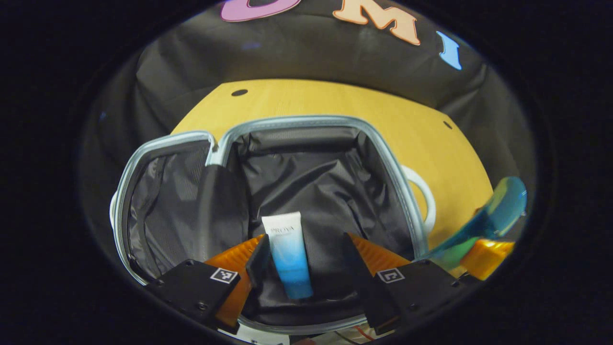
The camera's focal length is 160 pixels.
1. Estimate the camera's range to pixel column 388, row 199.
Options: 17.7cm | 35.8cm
17.7cm
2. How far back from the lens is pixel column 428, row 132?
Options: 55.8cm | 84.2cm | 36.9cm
36.9cm
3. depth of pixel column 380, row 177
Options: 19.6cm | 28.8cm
19.6cm
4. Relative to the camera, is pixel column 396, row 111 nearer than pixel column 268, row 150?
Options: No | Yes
No
